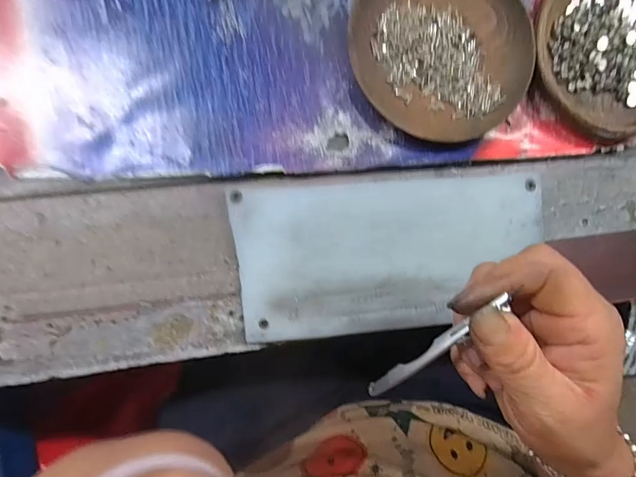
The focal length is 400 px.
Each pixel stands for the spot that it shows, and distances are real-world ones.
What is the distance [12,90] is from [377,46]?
0.694 feet

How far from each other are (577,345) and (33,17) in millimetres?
334

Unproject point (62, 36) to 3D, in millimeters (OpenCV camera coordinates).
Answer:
(-144, -114, 252)

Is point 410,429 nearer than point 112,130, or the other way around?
point 112,130

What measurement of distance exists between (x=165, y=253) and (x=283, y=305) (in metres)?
0.077

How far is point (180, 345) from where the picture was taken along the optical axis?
0.250m

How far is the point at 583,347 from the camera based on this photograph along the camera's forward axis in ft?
0.527

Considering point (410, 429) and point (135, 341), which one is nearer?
point (135, 341)

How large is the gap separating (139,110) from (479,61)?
21.3 centimetres

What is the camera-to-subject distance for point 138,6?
257 millimetres

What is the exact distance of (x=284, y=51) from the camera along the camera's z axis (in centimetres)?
26.0

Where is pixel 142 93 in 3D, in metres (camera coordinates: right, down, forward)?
(-0.101, -0.085, 0.254)

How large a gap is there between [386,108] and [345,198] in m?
0.061

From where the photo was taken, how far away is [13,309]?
0.810 ft

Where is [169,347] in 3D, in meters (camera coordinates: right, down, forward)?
(-0.087, 0.067, 0.250)

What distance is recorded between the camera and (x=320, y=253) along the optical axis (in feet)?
0.816

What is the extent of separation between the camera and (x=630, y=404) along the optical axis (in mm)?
950

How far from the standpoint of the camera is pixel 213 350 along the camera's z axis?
25.1cm

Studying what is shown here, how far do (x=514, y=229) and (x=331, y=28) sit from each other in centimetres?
17.5

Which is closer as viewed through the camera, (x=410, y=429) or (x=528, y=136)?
(x=528, y=136)

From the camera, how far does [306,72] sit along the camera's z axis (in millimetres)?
260
